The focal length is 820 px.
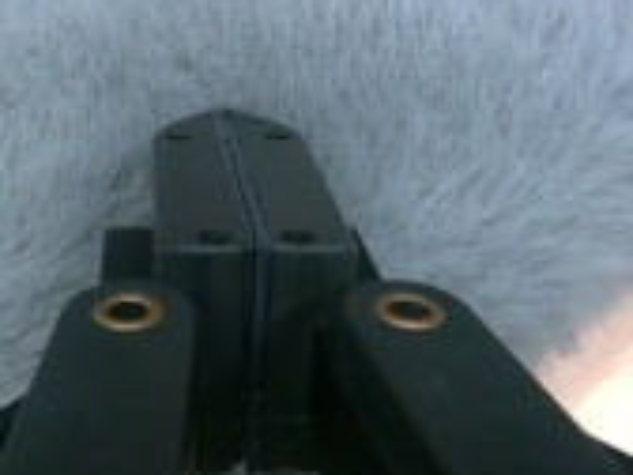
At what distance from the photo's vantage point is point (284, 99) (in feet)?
0.402

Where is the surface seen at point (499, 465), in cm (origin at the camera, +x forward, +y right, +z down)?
(6.0, 1.2, 1.6)

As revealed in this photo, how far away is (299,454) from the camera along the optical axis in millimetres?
88

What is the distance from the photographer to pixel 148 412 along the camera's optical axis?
0.062m

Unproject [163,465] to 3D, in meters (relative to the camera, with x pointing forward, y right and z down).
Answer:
(0.057, -0.011, 0.016)

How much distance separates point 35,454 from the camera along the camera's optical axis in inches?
2.23

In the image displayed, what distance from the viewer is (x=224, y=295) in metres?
0.083

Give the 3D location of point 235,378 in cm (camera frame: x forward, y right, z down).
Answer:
(8.5, -0.9, 1.4)

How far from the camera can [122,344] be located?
7.0 cm

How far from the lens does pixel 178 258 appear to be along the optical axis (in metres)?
0.082

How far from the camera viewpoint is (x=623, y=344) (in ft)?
0.426

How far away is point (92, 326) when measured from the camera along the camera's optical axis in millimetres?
72
